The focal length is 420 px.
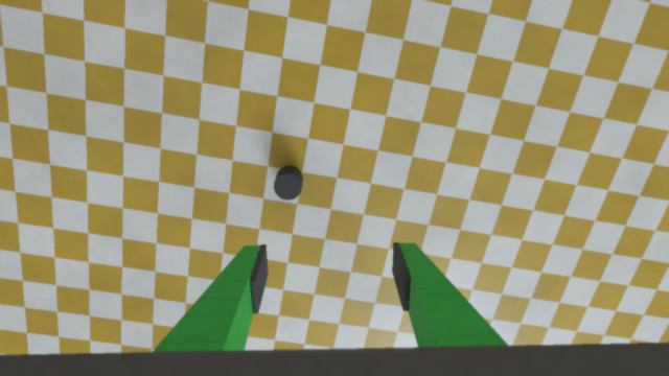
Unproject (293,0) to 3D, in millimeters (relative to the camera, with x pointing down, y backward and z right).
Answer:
(-103, -230, -23)

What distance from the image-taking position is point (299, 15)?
0.233 m

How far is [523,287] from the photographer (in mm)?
298

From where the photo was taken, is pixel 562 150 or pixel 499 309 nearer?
pixel 562 150

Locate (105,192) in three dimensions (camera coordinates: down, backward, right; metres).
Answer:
(0.003, -0.266, -0.146)

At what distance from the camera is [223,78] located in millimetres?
244

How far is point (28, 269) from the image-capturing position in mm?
284

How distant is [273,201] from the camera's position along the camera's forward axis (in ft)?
0.888

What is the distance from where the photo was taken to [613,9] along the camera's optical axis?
236 mm

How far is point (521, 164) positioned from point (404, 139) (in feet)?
0.255

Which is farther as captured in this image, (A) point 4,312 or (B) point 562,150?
(A) point 4,312

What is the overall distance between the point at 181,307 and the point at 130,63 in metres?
0.167

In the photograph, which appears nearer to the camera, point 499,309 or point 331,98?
point 331,98

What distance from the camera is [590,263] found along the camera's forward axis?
0.960ft

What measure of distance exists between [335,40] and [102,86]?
13.8 cm

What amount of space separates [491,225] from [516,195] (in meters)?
0.025

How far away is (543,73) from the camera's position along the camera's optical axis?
0.810ft
